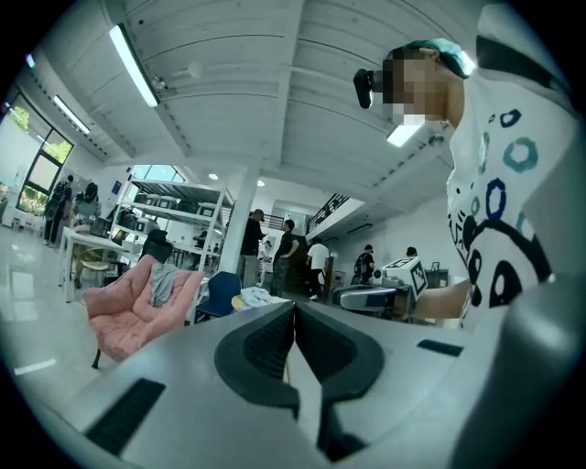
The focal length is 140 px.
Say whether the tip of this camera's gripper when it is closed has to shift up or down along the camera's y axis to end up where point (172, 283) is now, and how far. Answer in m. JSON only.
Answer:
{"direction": "down", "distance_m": 0.355}

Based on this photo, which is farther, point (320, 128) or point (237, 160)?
point (237, 160)

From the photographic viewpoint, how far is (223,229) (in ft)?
6.613

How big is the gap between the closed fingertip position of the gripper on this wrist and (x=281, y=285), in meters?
2.164

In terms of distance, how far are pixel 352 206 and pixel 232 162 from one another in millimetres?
2977

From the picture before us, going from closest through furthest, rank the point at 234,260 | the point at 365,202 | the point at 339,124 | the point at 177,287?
the point at 177,287, the point at 339,124, the point at 234,260, the point at 365,202

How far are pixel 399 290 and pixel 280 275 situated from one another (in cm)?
205.4

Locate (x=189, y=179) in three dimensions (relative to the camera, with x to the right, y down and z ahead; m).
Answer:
(-5.760, -2.978, 6.388)

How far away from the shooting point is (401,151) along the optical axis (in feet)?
5.197

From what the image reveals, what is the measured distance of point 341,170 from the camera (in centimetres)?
238.9

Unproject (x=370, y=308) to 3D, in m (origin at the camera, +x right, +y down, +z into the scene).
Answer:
(0.123, 0.119, 0.185)

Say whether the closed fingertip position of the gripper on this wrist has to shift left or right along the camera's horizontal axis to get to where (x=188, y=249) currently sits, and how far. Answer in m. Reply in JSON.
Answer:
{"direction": "left", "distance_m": 1.277}

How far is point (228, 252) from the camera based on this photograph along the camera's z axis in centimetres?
197.3

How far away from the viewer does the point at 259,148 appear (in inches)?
87.18

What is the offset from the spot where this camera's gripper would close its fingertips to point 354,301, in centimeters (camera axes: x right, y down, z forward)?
(8.9, 5.3, 7.9)

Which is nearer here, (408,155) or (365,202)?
(408,155)

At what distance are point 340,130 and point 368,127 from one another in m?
0.386

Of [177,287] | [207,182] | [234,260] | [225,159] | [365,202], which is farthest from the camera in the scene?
[207,182]

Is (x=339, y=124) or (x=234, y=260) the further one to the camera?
(x=234, y=260)

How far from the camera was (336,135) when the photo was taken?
1679 millimetres

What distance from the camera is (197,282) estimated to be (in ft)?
3.096

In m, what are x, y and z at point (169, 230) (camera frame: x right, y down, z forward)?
(-5.967, -0.134, 5.441)

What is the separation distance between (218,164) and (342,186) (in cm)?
249.7

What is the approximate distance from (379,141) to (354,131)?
402 millimetres

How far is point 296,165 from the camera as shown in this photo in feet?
8.172

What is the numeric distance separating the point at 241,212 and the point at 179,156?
2.053 m

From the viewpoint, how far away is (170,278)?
0.882m
